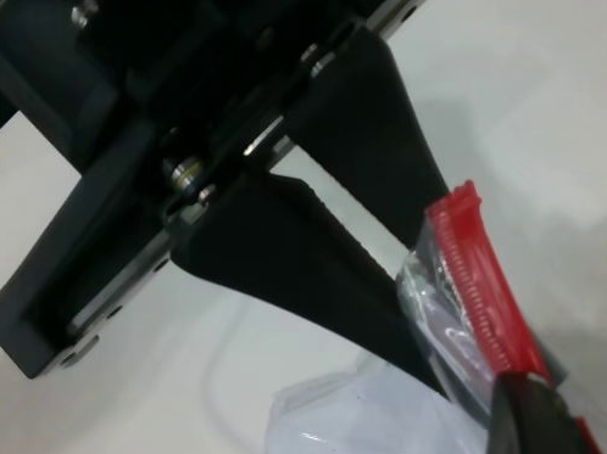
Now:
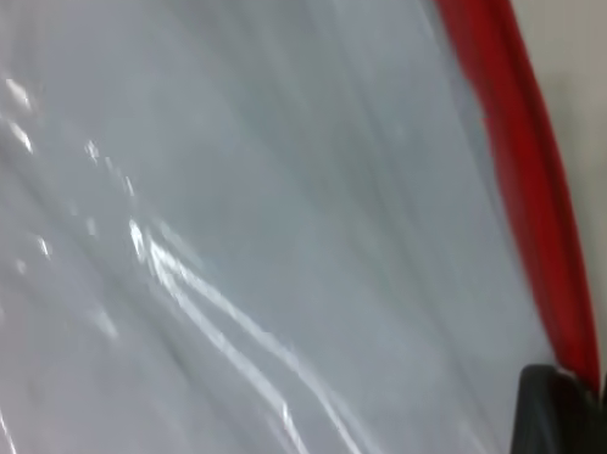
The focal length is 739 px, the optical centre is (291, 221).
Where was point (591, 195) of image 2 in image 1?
out of view
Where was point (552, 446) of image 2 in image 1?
on the gripper
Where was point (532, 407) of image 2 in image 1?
on the gripper
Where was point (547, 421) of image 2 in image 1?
on the gripper
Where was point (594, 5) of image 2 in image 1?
out of view
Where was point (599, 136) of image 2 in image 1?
out of view
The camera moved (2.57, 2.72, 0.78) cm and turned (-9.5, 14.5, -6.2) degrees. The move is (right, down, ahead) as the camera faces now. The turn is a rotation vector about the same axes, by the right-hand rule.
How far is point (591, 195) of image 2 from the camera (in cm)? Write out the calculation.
Match in image 1: out of view, so can't triangulate
Depth ≈ 20.9 cm
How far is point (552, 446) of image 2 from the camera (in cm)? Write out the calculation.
Match in image 1: it moves with the camera, so can't triangulate
Depth ≈ 10.1 cm
